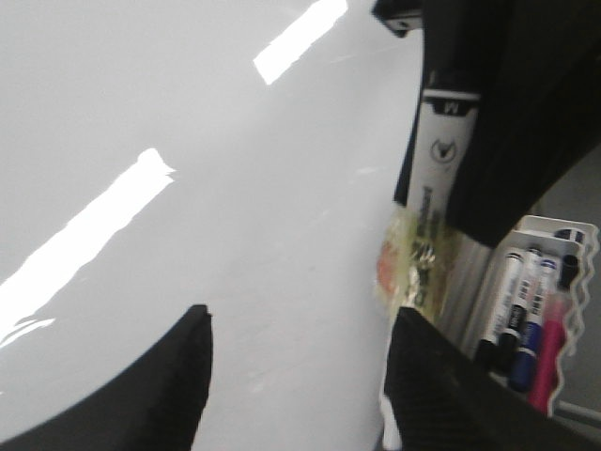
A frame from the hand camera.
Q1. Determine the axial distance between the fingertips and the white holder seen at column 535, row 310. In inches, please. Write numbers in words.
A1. ten inches

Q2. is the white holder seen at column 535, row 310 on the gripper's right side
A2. yes

